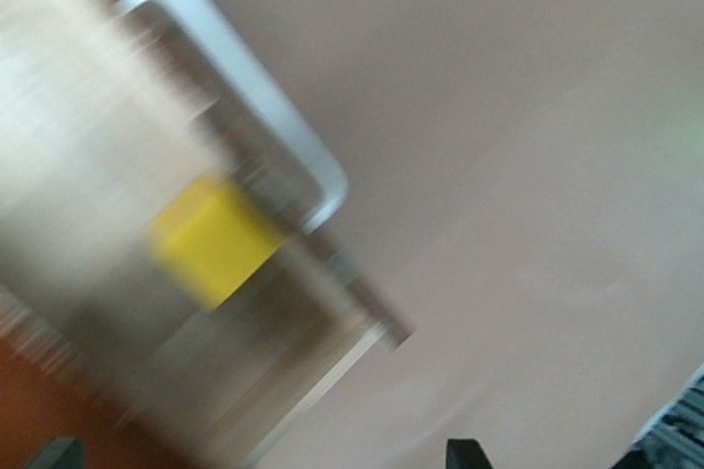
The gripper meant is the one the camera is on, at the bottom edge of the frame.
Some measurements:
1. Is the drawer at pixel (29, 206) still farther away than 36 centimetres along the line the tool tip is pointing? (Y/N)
N
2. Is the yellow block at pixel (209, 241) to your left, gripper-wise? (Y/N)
Y
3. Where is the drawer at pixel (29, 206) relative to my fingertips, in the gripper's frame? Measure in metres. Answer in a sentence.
Using the gripper's own axes, the move from the fingertips to the drawer at pixel (29, 206) is 0.152 metres to the left, 0.058 metres up and 0.205 metres forward.
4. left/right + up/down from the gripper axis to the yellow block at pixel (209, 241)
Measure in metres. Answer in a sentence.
The in-plane displacement from the gripper axis to the yellow block at pixel (209, 241) amounts to 0.045 metres to the left and 0.037 metres up.
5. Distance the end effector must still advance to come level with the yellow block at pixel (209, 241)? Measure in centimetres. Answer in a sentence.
Only counting the approach direction, the yellow block at pixel (209, 241) is forward of the fingertip plane by 19.8 centimetres.
